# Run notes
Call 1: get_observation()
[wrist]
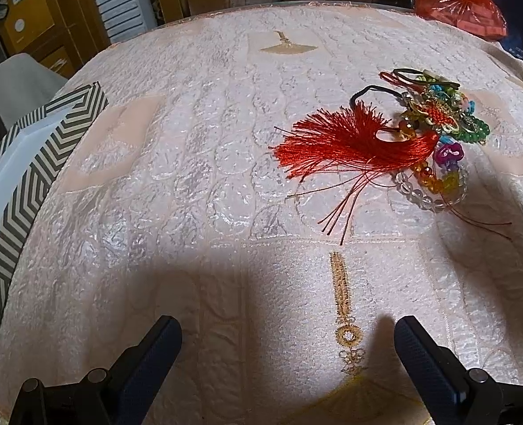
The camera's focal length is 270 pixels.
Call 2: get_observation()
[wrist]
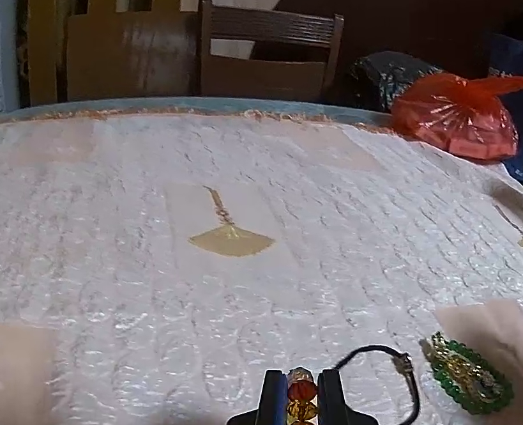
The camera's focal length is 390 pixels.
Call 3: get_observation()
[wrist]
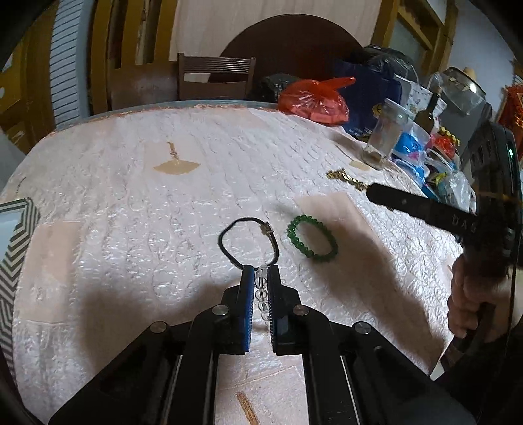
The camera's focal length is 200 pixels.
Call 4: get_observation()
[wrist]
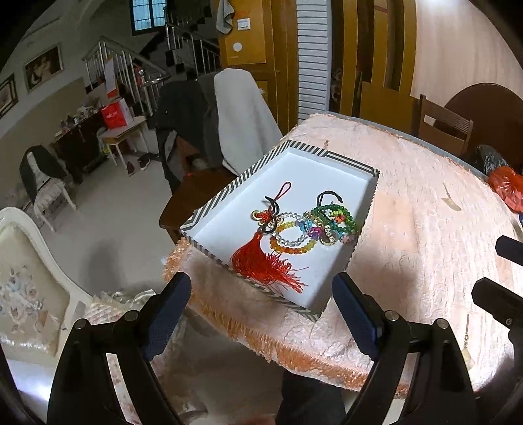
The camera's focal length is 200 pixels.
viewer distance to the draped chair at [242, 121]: 843 millimeters.
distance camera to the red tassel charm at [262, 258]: 276 millimeters.
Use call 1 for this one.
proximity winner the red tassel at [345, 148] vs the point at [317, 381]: The point at [317, 381].
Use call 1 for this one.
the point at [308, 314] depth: 120 millimeters.
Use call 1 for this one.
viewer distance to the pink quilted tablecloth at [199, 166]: 189 millimeters.
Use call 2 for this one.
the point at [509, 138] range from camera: 584 millimeters.
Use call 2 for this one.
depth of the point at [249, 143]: 516 millimeters.
